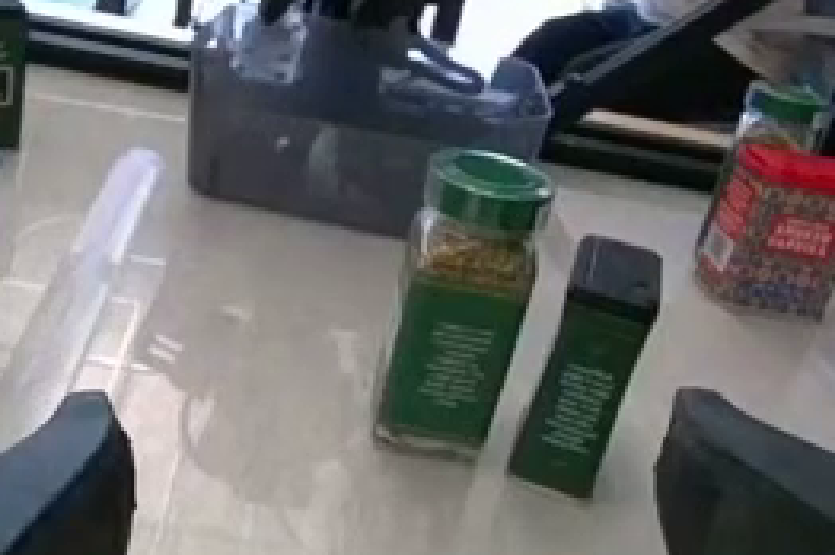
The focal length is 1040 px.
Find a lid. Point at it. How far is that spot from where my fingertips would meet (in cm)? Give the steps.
Where the fingertips would meet: at (390, 453), depth ≈ 11.0 cm
Lid: at (489, 189), depth ≈ 37.4 cm
Forward = object depth - fingertip depth = 37.4 - 11.0 = 26.4 cm
Right of the fingertips ≈ 6.0 cm
Down from the fingertips ≈ -4.9 cm
Straight-line distance = √(forward² + right² + down²) = √(26.4² + 6.0² + (-4.9)²) = 27.5 cm
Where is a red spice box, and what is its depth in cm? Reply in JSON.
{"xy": [791, 196], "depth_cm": 62.5}
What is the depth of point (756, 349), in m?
0.594
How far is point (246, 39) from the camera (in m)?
0.610
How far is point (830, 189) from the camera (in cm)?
62.2
